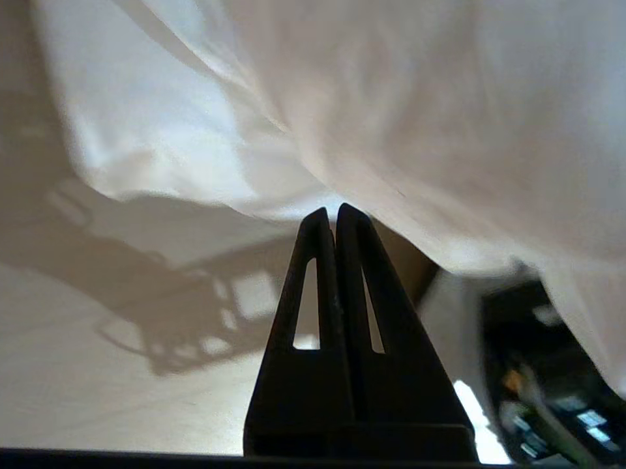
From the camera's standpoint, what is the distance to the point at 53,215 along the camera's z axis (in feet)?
2.586

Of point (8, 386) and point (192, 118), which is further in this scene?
point (8, 386)

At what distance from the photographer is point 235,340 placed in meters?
0.805

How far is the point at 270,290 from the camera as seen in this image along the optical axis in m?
0.811

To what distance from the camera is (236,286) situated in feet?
2.663

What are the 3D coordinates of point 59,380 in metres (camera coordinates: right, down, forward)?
(-0.483, 0.279, 0.778)

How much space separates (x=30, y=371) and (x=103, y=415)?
0.163 metres

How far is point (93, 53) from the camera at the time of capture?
0.326m

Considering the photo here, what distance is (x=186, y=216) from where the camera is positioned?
811 millimetres

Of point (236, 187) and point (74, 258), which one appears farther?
point (74, 258)

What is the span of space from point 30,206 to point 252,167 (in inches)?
24.35

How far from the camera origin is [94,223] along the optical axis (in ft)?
2.612

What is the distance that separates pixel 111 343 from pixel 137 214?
25.2cm

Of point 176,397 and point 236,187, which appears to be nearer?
point 236,187

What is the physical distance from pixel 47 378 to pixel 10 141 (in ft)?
1.501

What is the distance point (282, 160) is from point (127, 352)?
0.590 metres

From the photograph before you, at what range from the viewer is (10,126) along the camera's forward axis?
0.779 metres

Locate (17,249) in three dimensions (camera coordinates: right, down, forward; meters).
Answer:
(-0.565, 0.028, 0.780)

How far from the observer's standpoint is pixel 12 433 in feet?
2.519

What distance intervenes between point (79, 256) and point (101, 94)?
1.824ft

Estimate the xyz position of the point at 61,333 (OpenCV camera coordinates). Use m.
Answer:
(-0.481, 0.190, 0.782)
